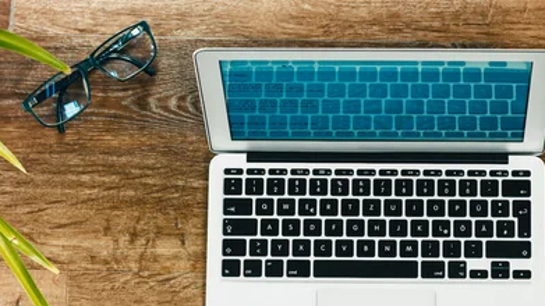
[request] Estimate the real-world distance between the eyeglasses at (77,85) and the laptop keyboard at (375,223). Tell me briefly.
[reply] Estimated: 0.301 meters.
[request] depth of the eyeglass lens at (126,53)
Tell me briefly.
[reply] The eyeglass lens at (126,53) sits about 1.165 meters away.
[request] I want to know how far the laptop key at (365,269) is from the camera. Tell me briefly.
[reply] It's 1.131 meters away.
